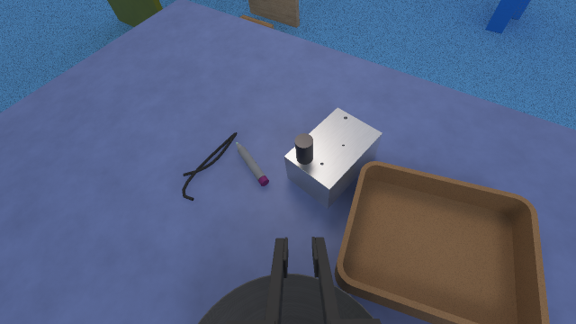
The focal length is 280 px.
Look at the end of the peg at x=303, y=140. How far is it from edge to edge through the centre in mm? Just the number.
30
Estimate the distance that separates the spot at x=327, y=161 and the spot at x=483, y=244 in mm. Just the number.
285
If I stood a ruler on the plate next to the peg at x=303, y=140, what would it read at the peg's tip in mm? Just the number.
48
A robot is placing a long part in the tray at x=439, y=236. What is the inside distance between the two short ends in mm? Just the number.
250
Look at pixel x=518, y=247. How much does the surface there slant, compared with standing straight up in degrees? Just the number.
0
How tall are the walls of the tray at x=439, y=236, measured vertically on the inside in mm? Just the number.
51
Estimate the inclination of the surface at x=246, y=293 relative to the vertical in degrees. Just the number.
20
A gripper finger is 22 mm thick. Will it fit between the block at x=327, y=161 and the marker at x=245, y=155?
Yes
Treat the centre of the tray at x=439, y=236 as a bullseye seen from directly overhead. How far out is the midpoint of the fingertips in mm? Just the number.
219
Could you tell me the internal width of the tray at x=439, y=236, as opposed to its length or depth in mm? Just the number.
200
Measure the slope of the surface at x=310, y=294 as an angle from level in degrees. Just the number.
64
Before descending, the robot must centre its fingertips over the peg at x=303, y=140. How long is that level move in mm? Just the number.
238
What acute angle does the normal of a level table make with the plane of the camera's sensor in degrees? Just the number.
56
